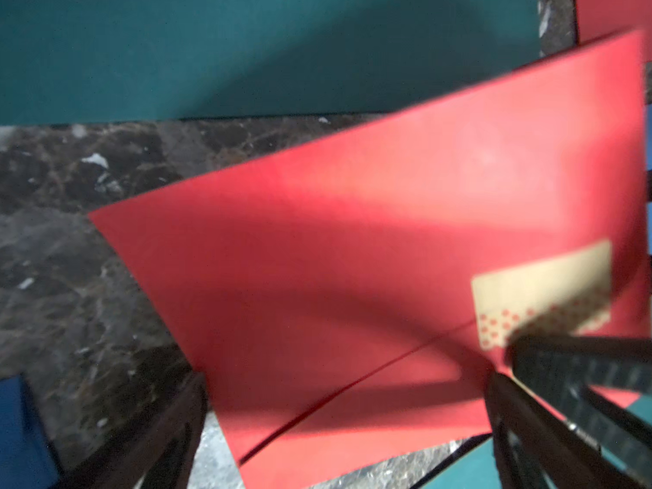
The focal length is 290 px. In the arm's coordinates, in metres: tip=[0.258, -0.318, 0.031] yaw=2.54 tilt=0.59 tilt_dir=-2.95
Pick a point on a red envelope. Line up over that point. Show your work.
Red envelope: at (306, 260)
Going straight down, the gripper lands at: (333, 380)
Offset right in the picture: about -0.010 m
Offset up in the picture: about 0.041 m
Picture right, in the arm's axes = (cos(yaw), sin(yaw)) = (cos(2.54), sin(2.54)) = (-0.824, 0.566)
Picture up, in the arm's axes = (-sin(yaw), cos(yaw)) = (-0.566, -0.824)
Move = offset right * picture right + offset up * picture up = -0.010 * (-0.824, 0.566) + 0.041 * (-0.566, -0.824) = (-0.015, -0.039) m
New position = tip + move = (0.258, -0.318) + (-0.015, -0.039) = (0.243, -0.357) m
Length of the move = sqrt((-0.015)^2 + (-0.039)^2) = 0.042 m
Lined up to begin with (within 0.02 m)? 0.042 >= 0.02, so no
